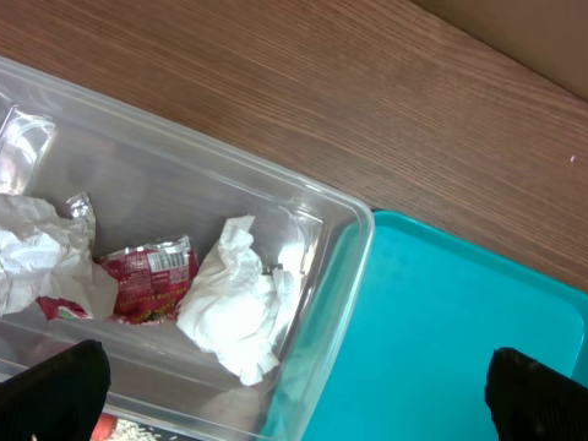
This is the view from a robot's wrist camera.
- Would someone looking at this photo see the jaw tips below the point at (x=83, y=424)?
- No
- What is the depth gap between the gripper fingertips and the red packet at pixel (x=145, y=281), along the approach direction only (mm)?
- 208 mm
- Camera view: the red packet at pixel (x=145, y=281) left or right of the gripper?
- Left
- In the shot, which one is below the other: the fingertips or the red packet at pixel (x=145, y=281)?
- The fingertips
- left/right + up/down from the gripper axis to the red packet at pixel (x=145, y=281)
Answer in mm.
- 130 mm left, 121 mm down
